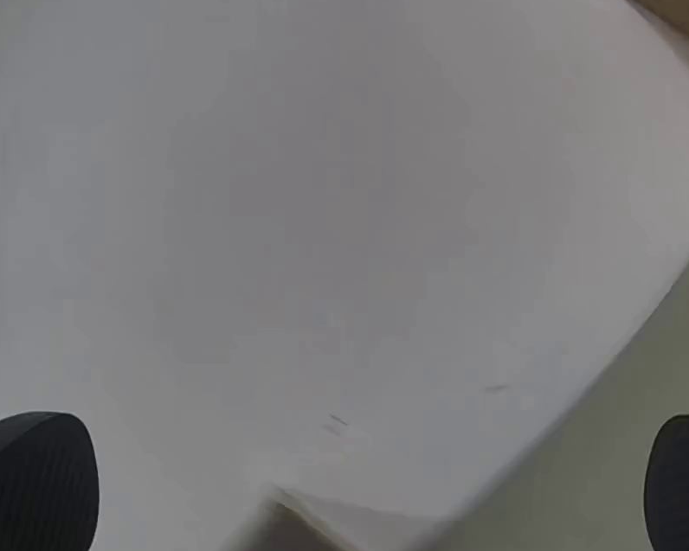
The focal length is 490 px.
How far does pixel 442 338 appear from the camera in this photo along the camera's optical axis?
3.650ft

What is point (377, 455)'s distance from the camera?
1.206 metres

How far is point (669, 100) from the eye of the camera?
0.885 m

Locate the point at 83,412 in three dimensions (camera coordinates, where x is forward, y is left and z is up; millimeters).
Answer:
(1426, 831, -465)

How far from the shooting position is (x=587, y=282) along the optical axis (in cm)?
100.6

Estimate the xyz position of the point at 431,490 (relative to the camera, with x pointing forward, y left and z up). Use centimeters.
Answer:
(118.5, -21.3, -55.7)

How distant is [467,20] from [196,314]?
3.247 ft

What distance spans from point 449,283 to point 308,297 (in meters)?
0.334

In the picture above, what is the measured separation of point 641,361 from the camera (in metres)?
0.886

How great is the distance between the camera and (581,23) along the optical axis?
90.6cm

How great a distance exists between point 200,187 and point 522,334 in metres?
0.855

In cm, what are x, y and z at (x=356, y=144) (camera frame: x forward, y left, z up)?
(108.8, -2.6, 29.6)

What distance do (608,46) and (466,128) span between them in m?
0.383

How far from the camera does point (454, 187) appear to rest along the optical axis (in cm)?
104.7

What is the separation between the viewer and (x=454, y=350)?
1110mm

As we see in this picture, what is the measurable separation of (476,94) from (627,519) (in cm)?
86.8

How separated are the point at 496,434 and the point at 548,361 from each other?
218mm

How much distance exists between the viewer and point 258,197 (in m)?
1.170
